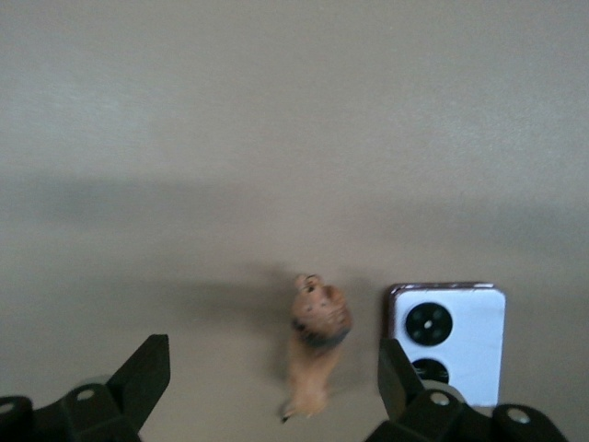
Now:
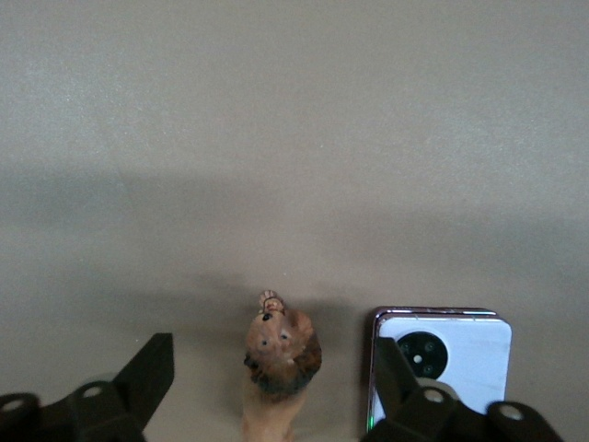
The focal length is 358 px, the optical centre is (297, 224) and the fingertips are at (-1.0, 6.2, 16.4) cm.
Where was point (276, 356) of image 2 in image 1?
[319, 318]
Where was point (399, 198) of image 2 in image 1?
[408, 193]
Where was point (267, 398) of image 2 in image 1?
[311, 354]
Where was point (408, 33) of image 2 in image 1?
[409, 57]
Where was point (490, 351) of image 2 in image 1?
[488, 316]
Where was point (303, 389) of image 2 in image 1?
[338, 346]
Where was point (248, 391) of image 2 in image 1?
[295, 351]
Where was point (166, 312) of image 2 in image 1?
[216, 296]
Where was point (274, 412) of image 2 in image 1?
[316, 366]
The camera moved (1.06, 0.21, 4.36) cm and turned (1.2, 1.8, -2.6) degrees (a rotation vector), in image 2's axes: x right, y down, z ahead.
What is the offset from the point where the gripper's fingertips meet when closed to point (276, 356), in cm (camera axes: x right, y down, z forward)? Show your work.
In image 1: (319, 318)
Lens distortion: small
Corrected for the turn = (319, 318) rotated by (-1.2, -1.8, 2.6) degrees = (303, 327)
Shift in y = 327 − 356 = -29 px
Pixels from centre = 327 − 224 = 103 px
Depth = (focal length × move down − pixels from centre × move ahead) ÷ shift = (358 × 0.21 − 103 × 4.36) ÷ (-29) = (75.18 − 449.08) ÷ (-29) = -373.9 ÷ (-29) = 12.9 cm
Right of the camera = (x − centre x) × depth ÷ focal length = (276 − 297) × 12.9 ÷ 358 = -0.8 cm
Down from the camera = (y − centre y) × depth ÷ focal length = (356 − 224) × 12.9 ÷ 358 = 4.8 cm
From the fingertips = (right, down, depth) − fingertips = (-0.8, 4.8, 12.9) − (-1.0, 6.2, 16.4) = (0.2, -1.4, -3.5) cm
Between the fingers? maybe
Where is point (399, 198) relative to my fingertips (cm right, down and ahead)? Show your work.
In image 1: (408, 193)
Lens distortion: small
Corrected for the turn = (408, 193) rotated by (-1.2, -1.8, 2.6) degrees = (397, 206)
Shift in y = 206 − 198 = 8 px, too small to triangulate
Depth by eye ≈ 19.5 cm
Right of the camera = (x − centre x) × depth ÷ focal length = (399 − 297) × 19.5 ÷ 358 = 5.6 cm
Down from the camera = (y − centre y) × depth ÷ focal length = (198 − 224) × 19.5 ÷ 358 = -1.4 cm
From the fingertips = (right, down, depth) − fingertips = (5.6, -1.4, 19.5) − (-1.0, 6.2, 16.4) = (6.6, -7.6, 3.1) cm
Between the fingers? no
